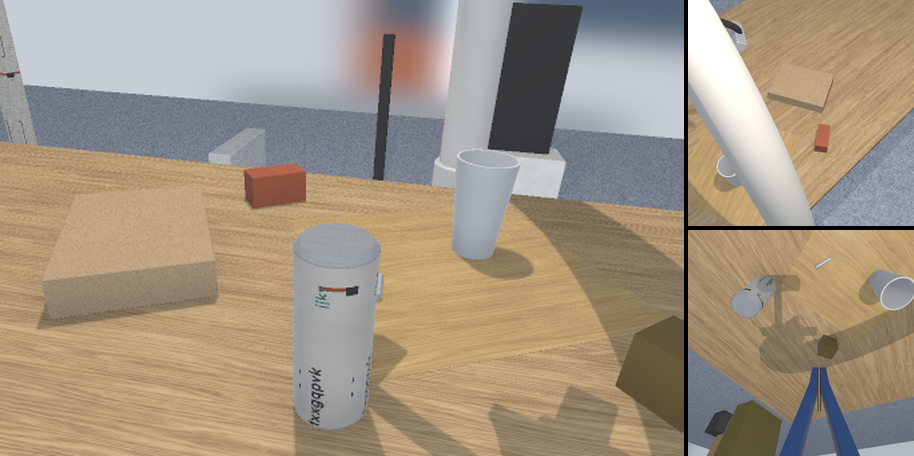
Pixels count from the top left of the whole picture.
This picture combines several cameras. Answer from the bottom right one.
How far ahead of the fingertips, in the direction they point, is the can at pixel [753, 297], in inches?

6.5 in

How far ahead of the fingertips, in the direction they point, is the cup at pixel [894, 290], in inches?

9.4 in

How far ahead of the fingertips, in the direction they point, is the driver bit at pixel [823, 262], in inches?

11.2 in

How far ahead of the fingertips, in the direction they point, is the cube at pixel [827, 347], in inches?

9.6 in

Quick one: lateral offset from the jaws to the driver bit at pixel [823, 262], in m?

Right 0.011 m

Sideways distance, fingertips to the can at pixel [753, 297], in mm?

Left 120 mm

